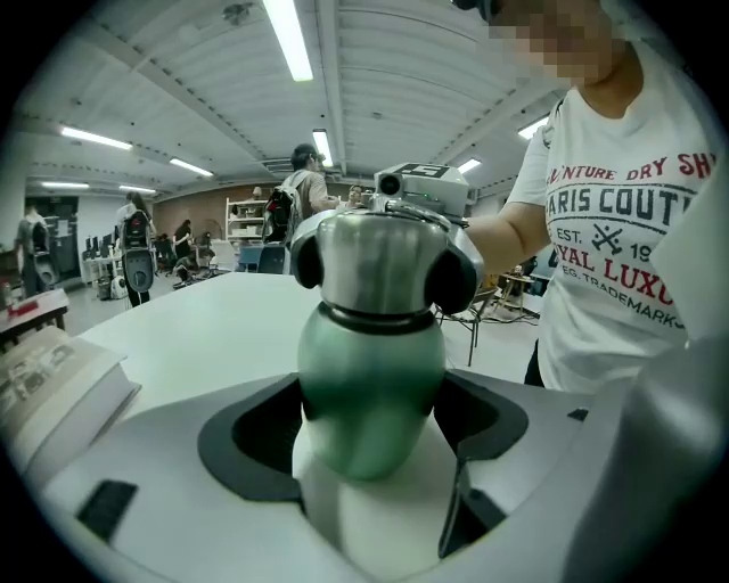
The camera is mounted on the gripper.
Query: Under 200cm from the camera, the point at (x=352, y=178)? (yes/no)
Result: no
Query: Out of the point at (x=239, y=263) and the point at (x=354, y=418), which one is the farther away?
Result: the point at (x=239, y=263)
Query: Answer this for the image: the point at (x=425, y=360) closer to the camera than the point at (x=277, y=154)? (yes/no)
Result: yes
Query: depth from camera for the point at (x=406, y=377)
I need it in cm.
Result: 7.4cm
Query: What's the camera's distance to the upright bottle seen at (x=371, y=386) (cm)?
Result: 7.3cm
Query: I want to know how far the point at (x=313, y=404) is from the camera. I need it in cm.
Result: 8.6cm
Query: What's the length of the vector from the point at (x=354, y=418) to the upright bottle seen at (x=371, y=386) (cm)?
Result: 2.6cm
